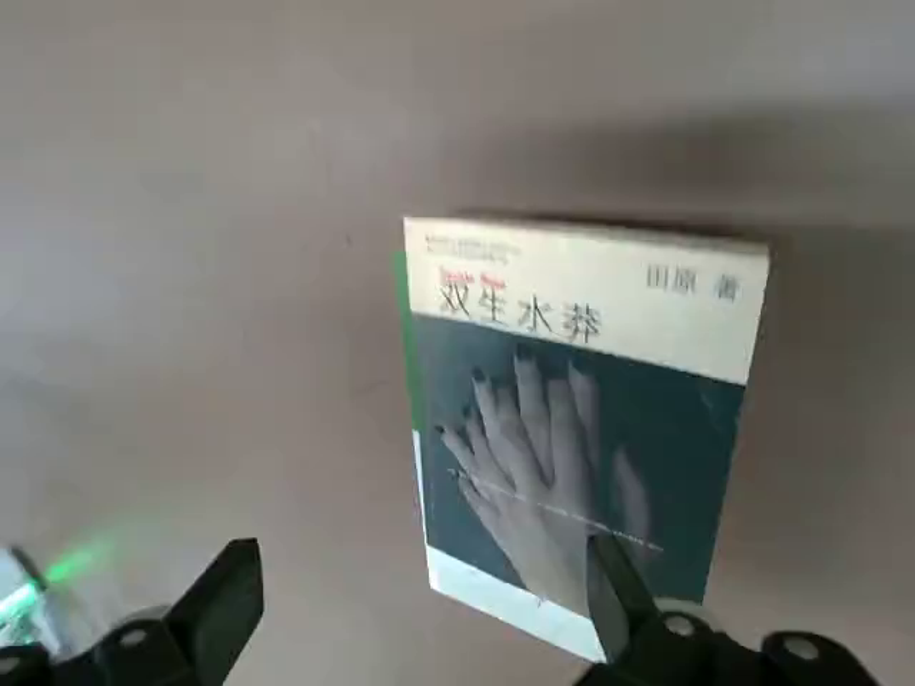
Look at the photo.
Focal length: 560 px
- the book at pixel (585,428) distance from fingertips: 0.13 meters
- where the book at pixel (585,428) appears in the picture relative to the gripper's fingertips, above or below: above
